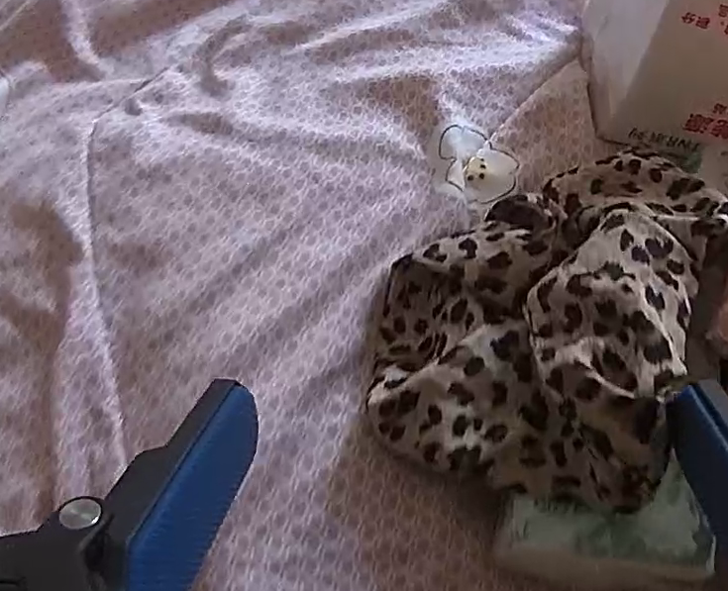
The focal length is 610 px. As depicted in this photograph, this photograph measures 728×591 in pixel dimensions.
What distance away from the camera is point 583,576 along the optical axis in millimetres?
126

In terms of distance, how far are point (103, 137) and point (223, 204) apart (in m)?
0.051

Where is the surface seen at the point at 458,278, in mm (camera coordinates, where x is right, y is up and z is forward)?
(23, 4, 151)

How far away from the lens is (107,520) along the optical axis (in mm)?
78

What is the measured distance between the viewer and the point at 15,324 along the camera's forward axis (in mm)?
162

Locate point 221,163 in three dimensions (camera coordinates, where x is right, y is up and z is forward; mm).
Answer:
(-44, 39, 180)

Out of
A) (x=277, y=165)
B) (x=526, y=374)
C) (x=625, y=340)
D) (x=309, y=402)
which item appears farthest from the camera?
(x=277, y=165)

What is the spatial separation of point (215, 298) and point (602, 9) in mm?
172

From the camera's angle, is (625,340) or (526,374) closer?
(625,340)

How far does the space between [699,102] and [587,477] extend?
0.418 ft

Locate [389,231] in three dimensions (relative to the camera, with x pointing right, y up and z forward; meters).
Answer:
(0.007, 0.018, 0.174)

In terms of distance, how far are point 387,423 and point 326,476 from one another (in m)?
0.022

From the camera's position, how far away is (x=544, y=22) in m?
0.215

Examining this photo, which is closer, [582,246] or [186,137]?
[582,246]

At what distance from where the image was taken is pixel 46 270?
16.6 cm

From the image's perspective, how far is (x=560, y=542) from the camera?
12.4 cm

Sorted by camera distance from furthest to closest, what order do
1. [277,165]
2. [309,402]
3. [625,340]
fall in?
[277,165], [309,402], [625,340]

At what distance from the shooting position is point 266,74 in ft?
0.648

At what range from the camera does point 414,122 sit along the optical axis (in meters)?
0.189

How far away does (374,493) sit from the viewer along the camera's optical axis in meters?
0.148

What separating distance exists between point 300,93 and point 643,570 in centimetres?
17.4

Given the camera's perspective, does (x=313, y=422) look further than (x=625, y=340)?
Yes
